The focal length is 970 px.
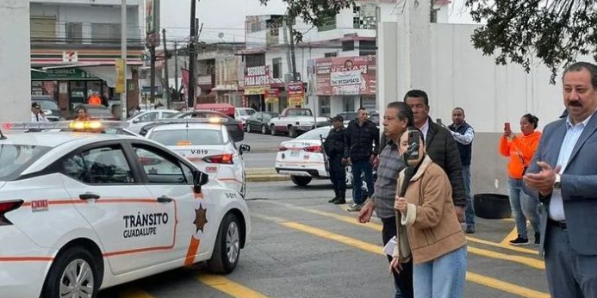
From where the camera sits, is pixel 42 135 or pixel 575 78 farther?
pixel 42 135

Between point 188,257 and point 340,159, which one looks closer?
point 188,257

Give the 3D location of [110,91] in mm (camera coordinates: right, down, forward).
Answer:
(-11560, -3513, 60766)

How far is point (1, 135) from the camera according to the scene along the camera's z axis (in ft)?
28.3

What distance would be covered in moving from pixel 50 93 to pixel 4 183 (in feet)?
171

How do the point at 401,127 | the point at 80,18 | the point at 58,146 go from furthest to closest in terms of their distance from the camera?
the point at 80,18
the point at 58,146
the point at 401,127

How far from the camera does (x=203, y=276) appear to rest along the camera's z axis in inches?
407

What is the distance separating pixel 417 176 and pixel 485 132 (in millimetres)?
12753

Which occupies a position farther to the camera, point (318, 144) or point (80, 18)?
point (80, 18)

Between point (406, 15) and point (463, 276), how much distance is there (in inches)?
529

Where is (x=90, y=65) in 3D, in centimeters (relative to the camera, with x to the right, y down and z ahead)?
(-1226, -495, 5843)

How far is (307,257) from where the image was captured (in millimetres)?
11605

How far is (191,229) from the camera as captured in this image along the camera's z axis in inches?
379

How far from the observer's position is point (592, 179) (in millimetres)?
4759

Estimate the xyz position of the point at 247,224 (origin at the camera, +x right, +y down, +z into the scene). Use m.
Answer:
(-0.57, 0.84, 10.84)

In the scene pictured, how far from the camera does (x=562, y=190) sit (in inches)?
190

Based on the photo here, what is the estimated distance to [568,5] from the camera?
597 inches

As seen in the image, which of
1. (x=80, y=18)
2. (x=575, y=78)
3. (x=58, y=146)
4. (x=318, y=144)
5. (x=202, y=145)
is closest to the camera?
(x=575, y=78)

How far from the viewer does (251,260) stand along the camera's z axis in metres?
11.4

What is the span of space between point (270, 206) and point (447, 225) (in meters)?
11.8

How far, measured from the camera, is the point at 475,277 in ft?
32.9

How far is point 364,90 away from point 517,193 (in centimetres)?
4894

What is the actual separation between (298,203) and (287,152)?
3.66 meters
